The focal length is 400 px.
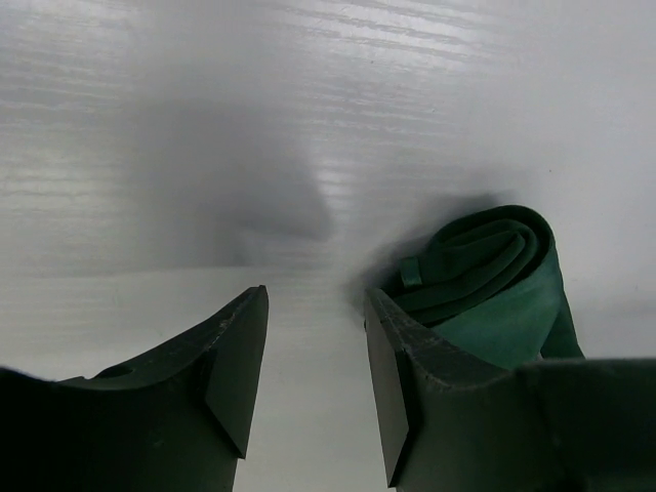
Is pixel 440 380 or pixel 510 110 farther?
pixel 510 110

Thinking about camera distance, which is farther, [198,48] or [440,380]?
[198,48]

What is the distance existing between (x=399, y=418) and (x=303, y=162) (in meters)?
0.095

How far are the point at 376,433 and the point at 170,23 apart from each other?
25.0cm

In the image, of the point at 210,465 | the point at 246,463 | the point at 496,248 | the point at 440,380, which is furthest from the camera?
the point at 246,463

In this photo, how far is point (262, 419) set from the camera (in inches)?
8.70

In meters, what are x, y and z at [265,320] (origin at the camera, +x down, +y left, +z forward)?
(0.026, 0.025, 0.154)

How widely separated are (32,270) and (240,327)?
85 mm

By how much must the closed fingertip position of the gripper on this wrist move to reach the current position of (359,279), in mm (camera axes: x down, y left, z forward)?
(-4, -19, 35)

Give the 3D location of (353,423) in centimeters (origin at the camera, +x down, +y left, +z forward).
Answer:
(10.7, -1.4, 24.9)

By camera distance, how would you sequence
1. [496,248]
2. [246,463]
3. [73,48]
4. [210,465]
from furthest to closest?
[246,463] → [496,248] → [73,48] → [210,465]

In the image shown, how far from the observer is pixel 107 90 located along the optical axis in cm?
11.6

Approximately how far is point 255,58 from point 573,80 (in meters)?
0.126

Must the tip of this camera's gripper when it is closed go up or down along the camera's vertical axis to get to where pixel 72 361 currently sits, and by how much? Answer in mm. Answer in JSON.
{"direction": "down", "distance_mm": 29}

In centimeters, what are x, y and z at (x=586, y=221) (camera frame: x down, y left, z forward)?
(-1.6, -13.4, 20.8)

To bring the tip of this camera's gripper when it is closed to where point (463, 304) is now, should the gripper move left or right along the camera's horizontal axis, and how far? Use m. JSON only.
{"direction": "right", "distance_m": 0.060}

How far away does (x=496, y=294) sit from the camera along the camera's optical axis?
160 millimetres

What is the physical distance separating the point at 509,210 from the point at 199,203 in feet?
0.405

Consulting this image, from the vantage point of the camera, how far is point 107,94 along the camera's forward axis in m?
0.117

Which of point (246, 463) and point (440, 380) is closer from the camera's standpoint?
point (440, 380)

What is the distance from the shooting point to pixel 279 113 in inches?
5.26

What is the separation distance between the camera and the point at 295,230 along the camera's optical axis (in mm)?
160

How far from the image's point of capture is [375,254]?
7.06 inches

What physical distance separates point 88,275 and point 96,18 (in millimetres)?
85

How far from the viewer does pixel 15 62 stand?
0.350ft

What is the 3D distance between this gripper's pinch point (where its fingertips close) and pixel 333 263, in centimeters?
2.9

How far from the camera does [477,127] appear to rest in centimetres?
15.8
